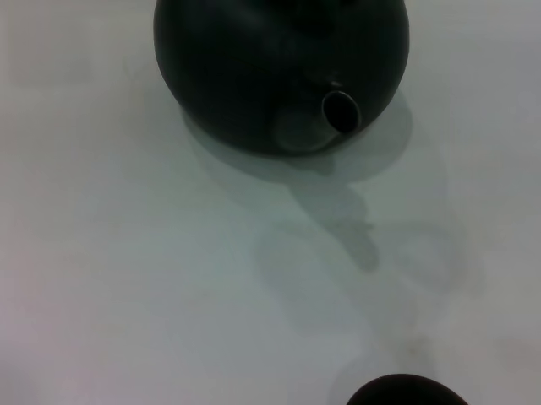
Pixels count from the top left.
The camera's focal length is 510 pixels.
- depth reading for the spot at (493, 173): 0.29 m.
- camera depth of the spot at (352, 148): 0.29 m.
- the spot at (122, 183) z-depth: 0.26 m.
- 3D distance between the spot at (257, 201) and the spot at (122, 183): 0.07 m.
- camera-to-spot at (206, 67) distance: 0.22 m.
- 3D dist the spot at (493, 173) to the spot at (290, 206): 0.12 m.
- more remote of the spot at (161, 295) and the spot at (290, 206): The spot at (290, 206).
